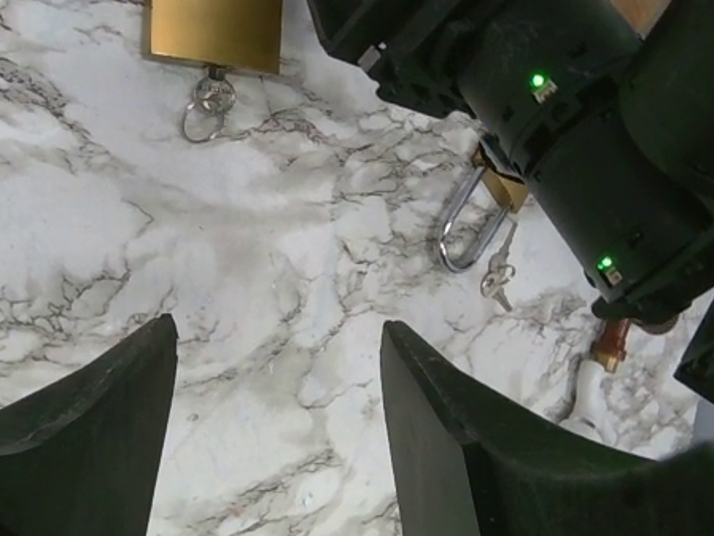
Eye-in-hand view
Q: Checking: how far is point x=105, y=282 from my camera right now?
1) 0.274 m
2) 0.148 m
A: 1) 0.274 m
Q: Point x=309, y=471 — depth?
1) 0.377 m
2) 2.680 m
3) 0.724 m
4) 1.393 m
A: 1) 0.377 m
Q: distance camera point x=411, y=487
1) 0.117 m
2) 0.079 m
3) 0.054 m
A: 1) 0.117 m
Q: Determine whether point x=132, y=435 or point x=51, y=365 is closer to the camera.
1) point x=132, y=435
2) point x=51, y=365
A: 1) point x=132, y=435
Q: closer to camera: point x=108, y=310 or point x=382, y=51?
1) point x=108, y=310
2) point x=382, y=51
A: 2) point x=382, y=51
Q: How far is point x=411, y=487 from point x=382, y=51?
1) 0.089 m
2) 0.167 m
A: 2) 0.167 m
